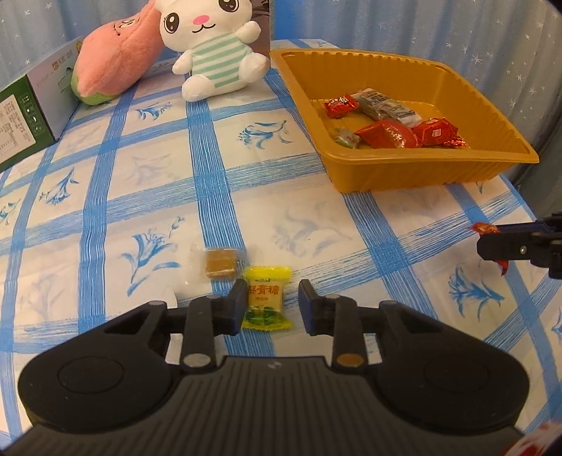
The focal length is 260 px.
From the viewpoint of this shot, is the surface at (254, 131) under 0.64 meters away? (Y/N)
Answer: Y.
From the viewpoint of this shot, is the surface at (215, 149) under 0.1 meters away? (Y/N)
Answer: N.
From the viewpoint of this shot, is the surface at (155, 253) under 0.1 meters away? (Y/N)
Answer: N.
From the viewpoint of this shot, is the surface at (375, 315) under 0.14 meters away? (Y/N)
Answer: Y.
